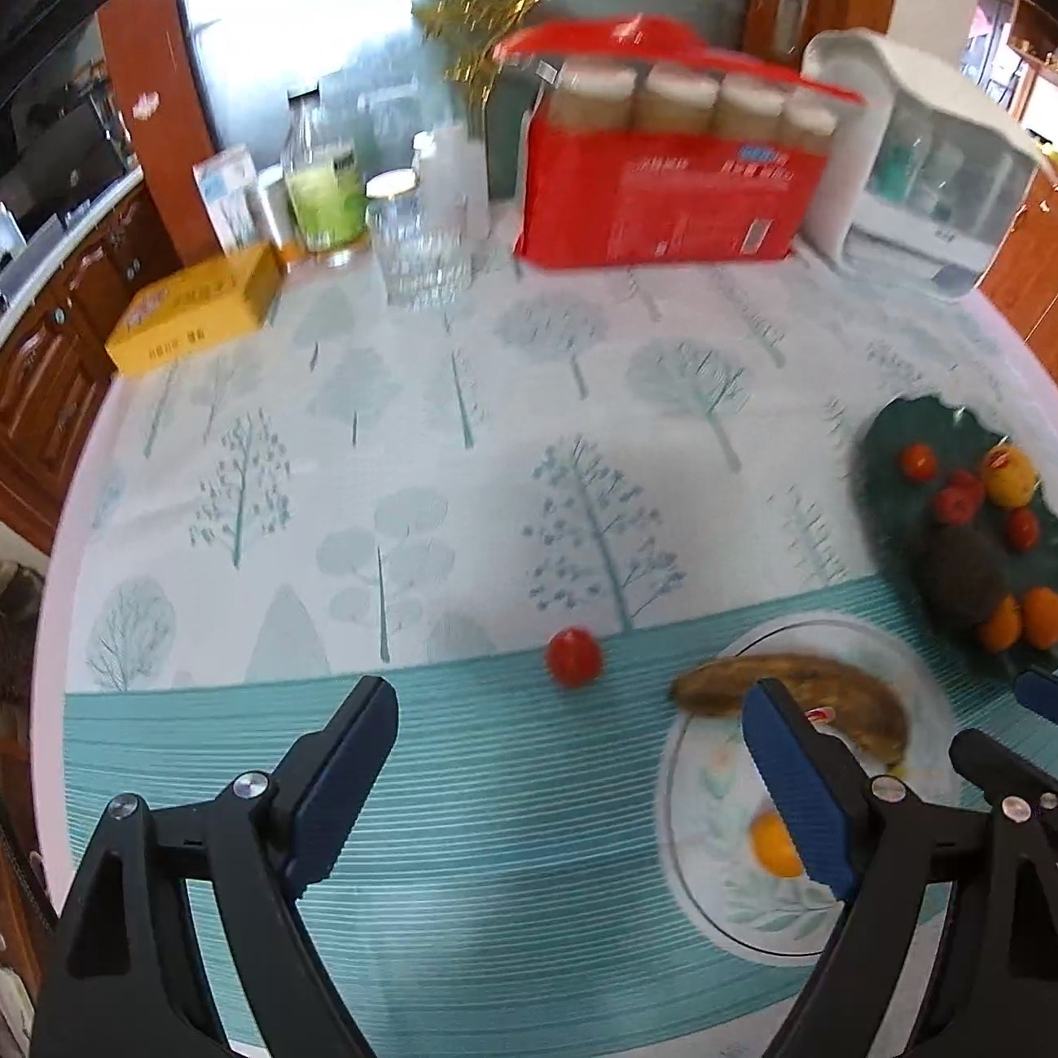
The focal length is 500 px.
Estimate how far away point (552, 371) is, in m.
0.34
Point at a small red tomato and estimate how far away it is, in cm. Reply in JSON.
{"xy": [573, 657], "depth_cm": 22.9}
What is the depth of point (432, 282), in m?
0.37
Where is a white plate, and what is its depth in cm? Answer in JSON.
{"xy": [696, 887], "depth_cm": 20.0}
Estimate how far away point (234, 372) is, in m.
0.34
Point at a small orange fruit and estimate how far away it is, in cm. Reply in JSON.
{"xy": [774, 842], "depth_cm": 18.8}
